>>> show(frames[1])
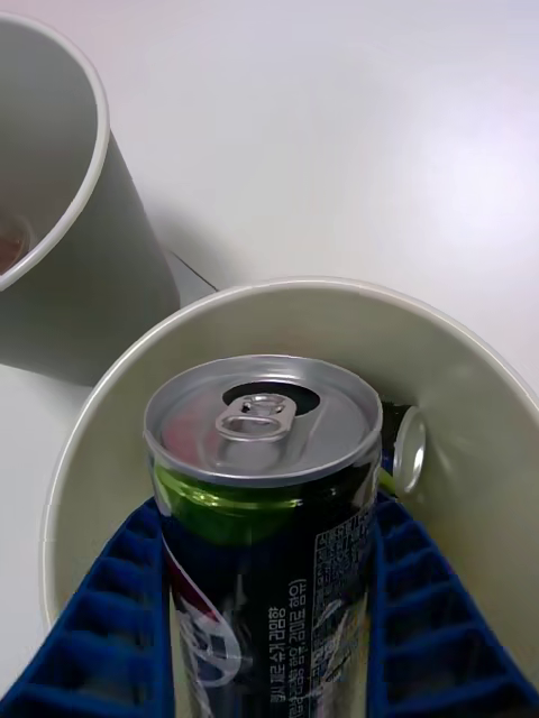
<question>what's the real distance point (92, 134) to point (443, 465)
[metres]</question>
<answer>0.307</answer>
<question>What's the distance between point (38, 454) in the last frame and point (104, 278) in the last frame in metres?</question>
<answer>0.224</answer>
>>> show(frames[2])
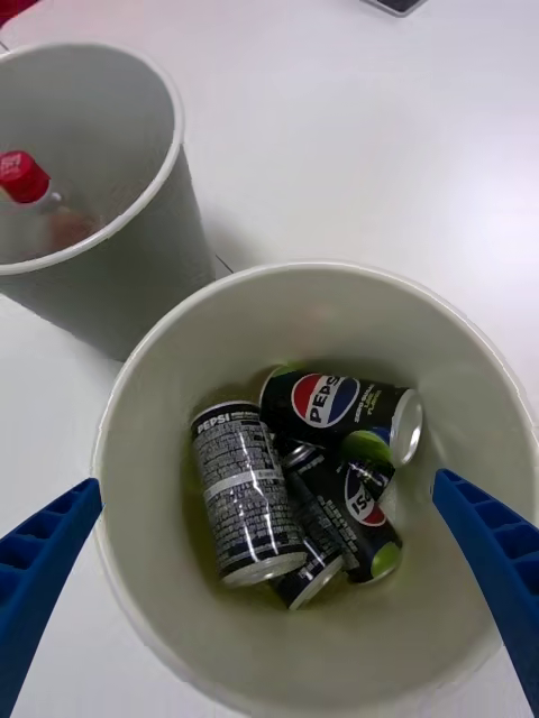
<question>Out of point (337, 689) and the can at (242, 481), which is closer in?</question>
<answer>point (337, 689)</answer>
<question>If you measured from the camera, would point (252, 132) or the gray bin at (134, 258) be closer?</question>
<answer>gray bin at (134, 258)</answer>
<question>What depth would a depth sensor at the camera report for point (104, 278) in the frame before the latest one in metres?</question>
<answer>0.281</answer>
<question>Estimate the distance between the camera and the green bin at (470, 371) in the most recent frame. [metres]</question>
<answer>0.229</answer>
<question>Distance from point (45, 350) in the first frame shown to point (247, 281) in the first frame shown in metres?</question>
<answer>0.210</answer>
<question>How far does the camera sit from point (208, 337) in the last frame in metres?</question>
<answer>0.271</answer>
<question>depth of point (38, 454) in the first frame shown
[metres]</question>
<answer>0.415</answer>
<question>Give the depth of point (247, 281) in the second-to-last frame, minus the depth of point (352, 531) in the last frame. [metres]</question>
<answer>0.117</answer>
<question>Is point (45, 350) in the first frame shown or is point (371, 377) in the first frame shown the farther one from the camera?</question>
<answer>point (45, 350) in the first frame shown</answer>
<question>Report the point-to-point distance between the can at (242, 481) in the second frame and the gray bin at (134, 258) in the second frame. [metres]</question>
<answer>0.169</answer>
